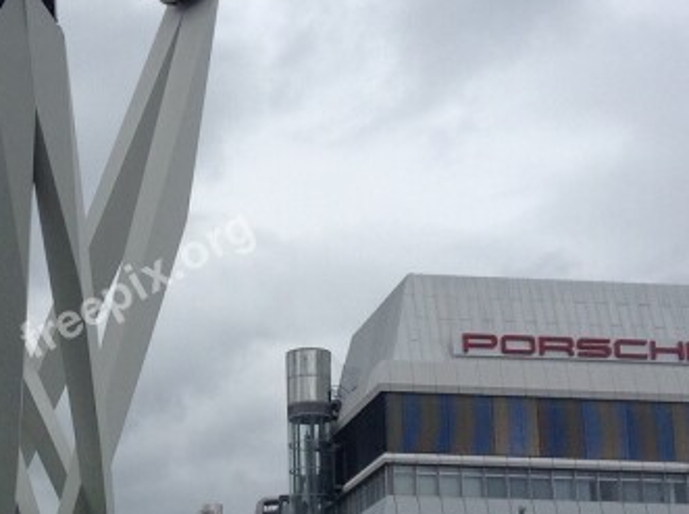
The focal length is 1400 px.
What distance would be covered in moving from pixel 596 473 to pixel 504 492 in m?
4.51

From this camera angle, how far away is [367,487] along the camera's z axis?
227 feet

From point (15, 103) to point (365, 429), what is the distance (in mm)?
52762

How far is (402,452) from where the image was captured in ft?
217

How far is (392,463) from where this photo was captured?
65.9 metres

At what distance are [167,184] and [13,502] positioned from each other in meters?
6.88

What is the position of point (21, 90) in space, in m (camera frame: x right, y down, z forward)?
(-4.41, -2.28, 19.03)

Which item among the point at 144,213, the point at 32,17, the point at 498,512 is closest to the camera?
the point at 32,17

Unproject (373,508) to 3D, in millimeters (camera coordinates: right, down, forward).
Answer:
(1393, 12041, 67041)

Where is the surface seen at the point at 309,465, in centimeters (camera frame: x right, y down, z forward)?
(-188, 1114, 7487)

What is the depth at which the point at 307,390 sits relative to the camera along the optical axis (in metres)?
75.9

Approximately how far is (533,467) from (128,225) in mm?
44896

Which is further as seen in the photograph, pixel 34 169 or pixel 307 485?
pixel 307 485

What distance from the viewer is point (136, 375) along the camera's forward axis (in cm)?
2434

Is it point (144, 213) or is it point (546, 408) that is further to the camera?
point (546, 408)

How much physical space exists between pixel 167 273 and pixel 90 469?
4113 millimetres

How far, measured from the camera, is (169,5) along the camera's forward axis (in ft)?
87.1

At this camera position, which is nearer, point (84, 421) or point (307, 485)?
point (84, 421)

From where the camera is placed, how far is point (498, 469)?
6688cm

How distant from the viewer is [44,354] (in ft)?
81.4

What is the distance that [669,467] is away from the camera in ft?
223

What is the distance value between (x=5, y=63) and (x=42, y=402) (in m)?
7.07

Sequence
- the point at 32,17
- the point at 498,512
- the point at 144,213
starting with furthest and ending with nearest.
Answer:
the point at 498,512 > the point at 144,213 > the point at 32,17
